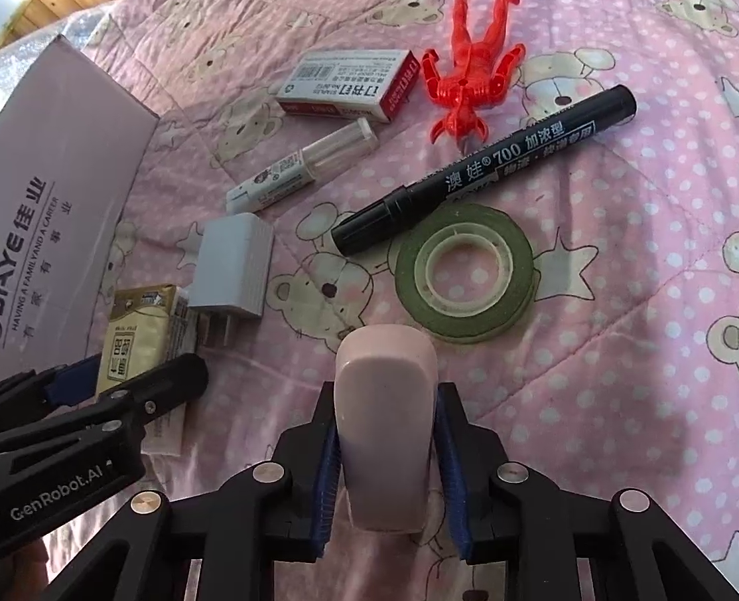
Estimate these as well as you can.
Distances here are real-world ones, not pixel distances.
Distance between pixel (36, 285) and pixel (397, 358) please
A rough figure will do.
24 centimetres.

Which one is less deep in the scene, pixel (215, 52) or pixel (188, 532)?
Pixel (188, 532).

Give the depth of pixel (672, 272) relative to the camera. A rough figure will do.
11 centimetres.

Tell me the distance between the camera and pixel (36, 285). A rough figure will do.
19 centimetres.

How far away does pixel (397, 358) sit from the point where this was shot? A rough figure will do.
9 centimetres.

